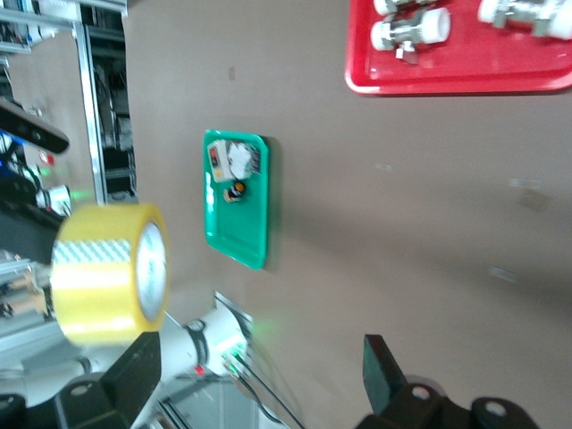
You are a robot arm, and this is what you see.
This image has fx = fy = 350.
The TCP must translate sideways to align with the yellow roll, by eleven centimetres left.
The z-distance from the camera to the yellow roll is twenty-four centimetres.
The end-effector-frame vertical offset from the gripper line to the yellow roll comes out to one centimetre up.
